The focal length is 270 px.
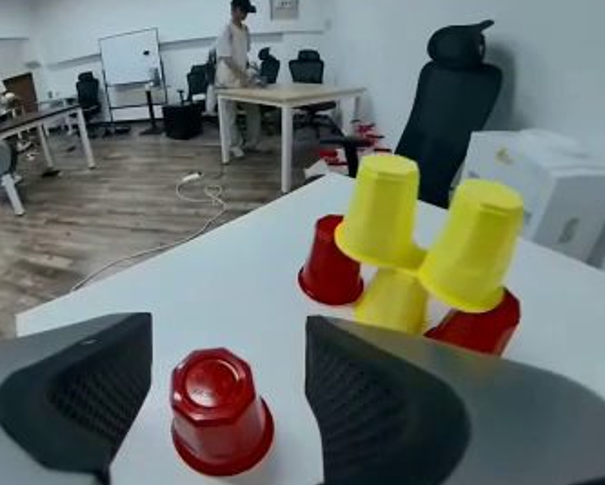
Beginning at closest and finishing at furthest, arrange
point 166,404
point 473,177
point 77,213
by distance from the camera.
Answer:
point 166,404
point 473,177
point 77,213

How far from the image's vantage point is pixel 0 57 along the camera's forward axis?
2.319 metres

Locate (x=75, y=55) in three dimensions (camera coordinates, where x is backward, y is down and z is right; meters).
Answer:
(-3.179, -3.411, -4.138)

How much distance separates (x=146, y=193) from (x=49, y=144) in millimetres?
3288

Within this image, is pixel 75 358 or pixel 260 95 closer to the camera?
pixel 75 358

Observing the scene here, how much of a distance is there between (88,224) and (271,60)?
295.2 centimetres

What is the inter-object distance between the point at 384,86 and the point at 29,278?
278.5cm

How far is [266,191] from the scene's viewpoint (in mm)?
2200

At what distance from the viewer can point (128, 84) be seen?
360.1cm

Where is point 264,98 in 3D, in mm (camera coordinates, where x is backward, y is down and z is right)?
(-1836, -1054, -248)

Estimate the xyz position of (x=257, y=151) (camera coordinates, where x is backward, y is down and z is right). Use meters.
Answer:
(-3.004, -1.036, -0.498)

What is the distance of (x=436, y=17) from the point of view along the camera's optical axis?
1.100 meters

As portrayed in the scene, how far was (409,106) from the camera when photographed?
1.595m

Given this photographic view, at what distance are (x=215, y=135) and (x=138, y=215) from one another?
2.190 metres

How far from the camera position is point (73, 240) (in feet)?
4.767

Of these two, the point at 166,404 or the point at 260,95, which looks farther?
the point at 260,95

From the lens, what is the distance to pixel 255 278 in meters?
0.328

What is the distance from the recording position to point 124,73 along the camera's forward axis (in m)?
3.462

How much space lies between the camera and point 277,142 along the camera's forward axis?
3255mm

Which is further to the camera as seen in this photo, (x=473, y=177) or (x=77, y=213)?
(x=77, y=213)

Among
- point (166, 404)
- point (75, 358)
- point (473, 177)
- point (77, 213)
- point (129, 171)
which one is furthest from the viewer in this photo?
point (129, 171)

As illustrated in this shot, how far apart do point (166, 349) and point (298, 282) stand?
0.524 feet

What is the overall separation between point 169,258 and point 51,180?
313.8 cm
